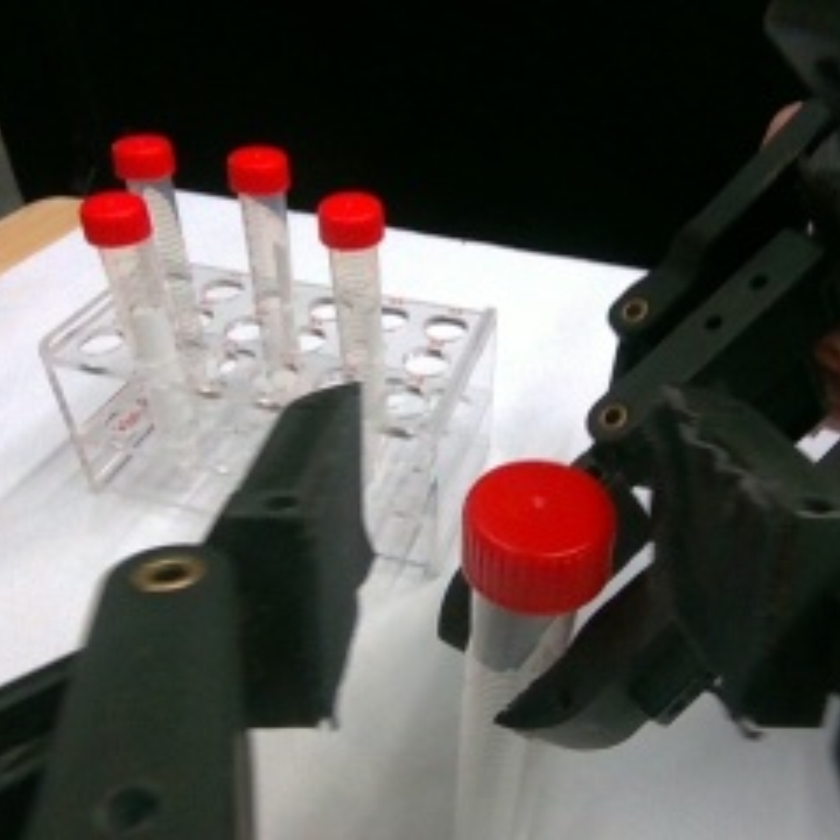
- If each half of the frame held a separate inventory, which half's inventory, right or left, would be missing the centrifuge tube seen at (113,211)?
- right
- Would a left-to-right scan of this photo reach the red-capped test tube seen at (257,166) before the red screw cap seen at (537,512)?
- yes
- Sorting objects by depth in ascending order, with depth measured from the camera, which comes last, the red-capped test tube seen at (257,166) or the red screw cap seen at (537,512)?
- the red-capped test tube
- Someone meant to say 'the left one' of the centrifuge tube seen at (113,211) and the red-capped test tube seen at (257,166), as the camera sees them, but said 'the right one' by mistake. Which did they intend, the centrifuge tube seen at (113,211) or the red-capped test tube seen at (257,166)?
- the centrifuge tube
